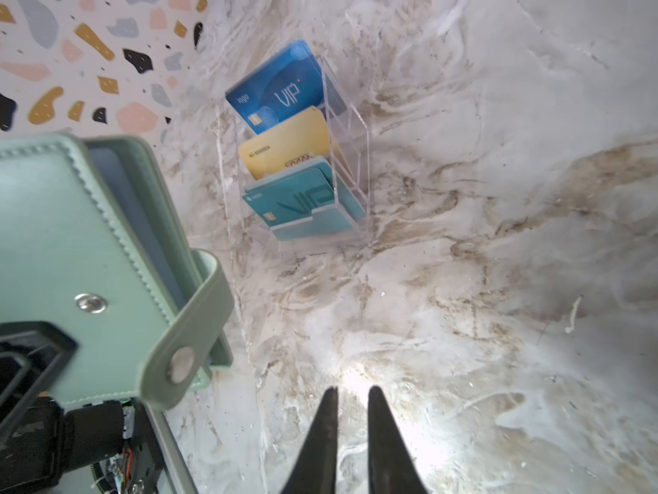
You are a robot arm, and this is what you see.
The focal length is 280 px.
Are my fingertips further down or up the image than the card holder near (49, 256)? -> down
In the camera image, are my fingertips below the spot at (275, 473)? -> no
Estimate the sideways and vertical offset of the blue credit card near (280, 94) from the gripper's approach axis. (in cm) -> 5.3 to the left and 8.8 up
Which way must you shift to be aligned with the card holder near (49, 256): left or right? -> left
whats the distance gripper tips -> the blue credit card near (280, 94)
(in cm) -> 20.6
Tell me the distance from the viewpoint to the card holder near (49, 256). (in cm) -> 8.9
